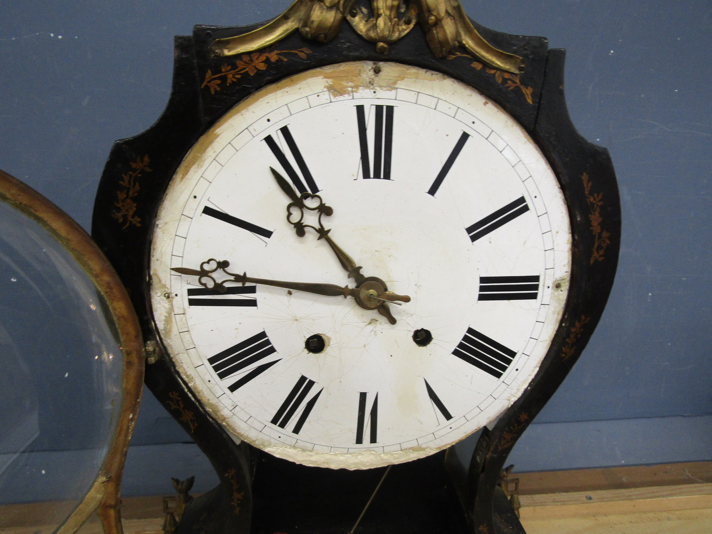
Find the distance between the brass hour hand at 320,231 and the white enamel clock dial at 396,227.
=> They're about 4.4cm apart.
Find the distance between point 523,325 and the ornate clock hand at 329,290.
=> They're about 11.7cm apart.
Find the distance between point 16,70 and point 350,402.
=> They're about 36.8cm apart.
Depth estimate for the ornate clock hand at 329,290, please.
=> I'd estimate 39.2cm.
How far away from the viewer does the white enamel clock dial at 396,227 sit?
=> That's 39.3cm.
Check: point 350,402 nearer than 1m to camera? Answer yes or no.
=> yes
